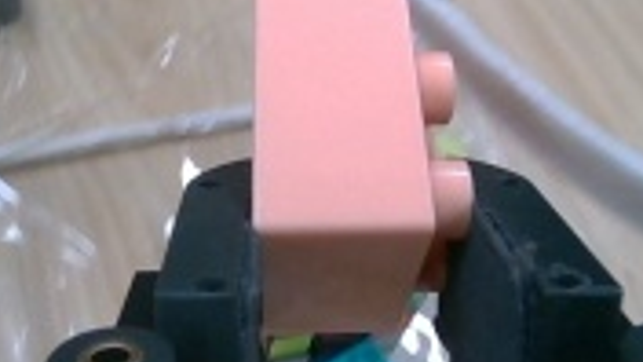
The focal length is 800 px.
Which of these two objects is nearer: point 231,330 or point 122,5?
point 231,330

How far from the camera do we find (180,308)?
7.0 centimetres

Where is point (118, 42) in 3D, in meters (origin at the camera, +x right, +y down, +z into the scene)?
(-0.097, -0.066, 0.375)

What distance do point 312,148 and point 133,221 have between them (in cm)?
24.4

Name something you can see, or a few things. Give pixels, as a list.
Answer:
- pink brick (341,104)

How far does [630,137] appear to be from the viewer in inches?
15.36

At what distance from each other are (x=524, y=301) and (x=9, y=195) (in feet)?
0.931

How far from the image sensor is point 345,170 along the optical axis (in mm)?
88

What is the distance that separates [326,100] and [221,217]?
0.018 meters

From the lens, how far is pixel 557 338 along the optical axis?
0.072m

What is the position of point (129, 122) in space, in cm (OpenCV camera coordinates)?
(-8.5, -2.6, 34.8)

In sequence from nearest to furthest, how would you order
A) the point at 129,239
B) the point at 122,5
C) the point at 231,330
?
the point at 231,330, the point at 129,239, the point at 122,5

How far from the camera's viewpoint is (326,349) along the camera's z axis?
0.277 meters

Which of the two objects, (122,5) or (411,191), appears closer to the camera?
(411,191)

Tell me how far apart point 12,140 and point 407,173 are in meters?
0.284

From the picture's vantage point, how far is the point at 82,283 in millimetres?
300

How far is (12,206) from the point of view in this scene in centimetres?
31.4

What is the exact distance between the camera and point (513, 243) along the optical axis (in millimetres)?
80
